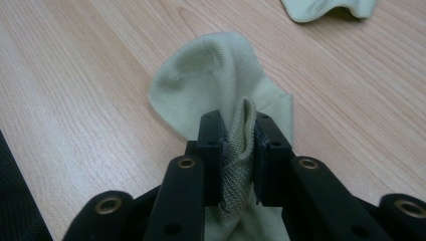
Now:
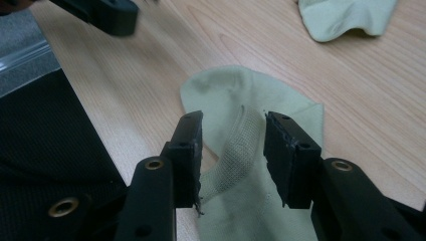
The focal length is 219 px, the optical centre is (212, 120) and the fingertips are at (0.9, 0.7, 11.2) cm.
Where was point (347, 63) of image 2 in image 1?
[329, 49]
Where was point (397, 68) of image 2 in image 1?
[384, 58]
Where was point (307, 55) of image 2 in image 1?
[284, 38]
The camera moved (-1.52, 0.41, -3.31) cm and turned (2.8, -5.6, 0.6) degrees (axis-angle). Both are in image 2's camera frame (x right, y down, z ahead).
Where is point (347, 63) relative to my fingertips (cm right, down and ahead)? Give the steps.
In image 1: (329, 49)
Lens distortion: small
Without the rotation = (329, 49) rotated by (-2.8, 5.6, -0.6) degrees = (355, 55)
Parallax in x = 355 - 347 = 8 px, too small to triangulate
Estimated depth ~ 17.0 cm
Right of the camera = (x - centre x) * depth / focal length = (347 - 212) * 17.0 / 219 = 10.5 cm
Down from the camera = (y - centre y) * depth / focal length = (63 - 120) * 17.0 / 219 = -4.4 cm
From the fingertips = (right, down, depth) - fingertips = (10.5, -4.4, 17.0) - (0.9, 0.7, 11.2) = (9.6, -5.1, 5.8) cm
Is that point where the fingertips would close? no
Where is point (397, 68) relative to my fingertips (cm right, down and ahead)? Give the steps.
In image 1: (384, 58)
Lens distortion: small
Without the rotation = (384, 58) rotated by (-2.8, 5.6, -0.6) degrees = (418, 63)
Parallax in x = 418 - 397 = 21 px
Pixels from centre = 418 - 212 = 206 px
Depth = (focal length * move right - pixels from centre * move ahead) / parallax = (219 * (-1.52) - 206 * (-3.31)) / 21 = (-332.88 - (-681.86)) / 21 = 348.98 / 21 = 16.6 cm
Right of the camera = (x - centre x) * depth / focal length = (397 - 212) * 16.6 / 219 = 14.0 cm
Down from the camera = (y - centre y) * depth / focal length = (68 - 120) * 16.6 / 219 = -3.9 cm
From the fingertips = (right, down, depth) - fingertips = (14.0, -3.9, 16.6) - (0.9, 0.7, 11.2) = (13.1, -4.6, 5.4) cm
Is that point where the fingertips would close? no
